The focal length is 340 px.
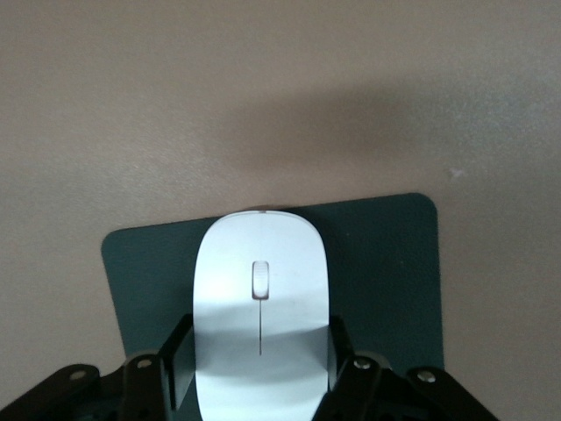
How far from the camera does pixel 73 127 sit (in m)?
0.160

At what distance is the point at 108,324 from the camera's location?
6.95 inches

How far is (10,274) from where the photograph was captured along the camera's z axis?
17.3 centimetres

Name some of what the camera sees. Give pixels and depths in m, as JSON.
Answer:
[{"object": "white mouse", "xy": [260, 307], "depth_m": 0.148}]

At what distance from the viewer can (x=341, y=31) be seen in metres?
0.150

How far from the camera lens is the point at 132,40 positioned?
0.502ft

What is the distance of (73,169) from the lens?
16.3cm

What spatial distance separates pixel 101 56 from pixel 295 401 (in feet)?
0.593

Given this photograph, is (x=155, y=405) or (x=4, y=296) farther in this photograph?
(x=4, y=296)

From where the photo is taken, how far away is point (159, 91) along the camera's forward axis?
15.6 centimetres

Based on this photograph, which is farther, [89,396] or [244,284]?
[244,284]

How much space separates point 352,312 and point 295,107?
0.341 feet

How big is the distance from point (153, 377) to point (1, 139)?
0.461 ft

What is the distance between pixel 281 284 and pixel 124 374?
67 mm

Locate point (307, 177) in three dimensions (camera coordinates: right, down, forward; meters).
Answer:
(0.011, -0.017, 0.161)

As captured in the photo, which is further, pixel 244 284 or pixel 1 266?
pixel 1 266

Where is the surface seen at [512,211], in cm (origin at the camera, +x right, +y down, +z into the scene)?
(11.0, -0.1, 16.1)

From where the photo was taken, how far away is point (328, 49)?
0.497 feet
